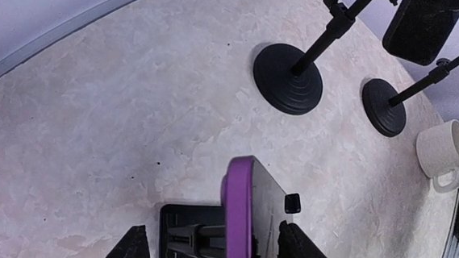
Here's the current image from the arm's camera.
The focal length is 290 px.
Question: If I poke the dark phone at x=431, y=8 on its right side, will it slide toward the centre of the photo?
Answer: yes

Question: Would the test x > width / 2 evaluate to true for the dark phone?
Answer: yes

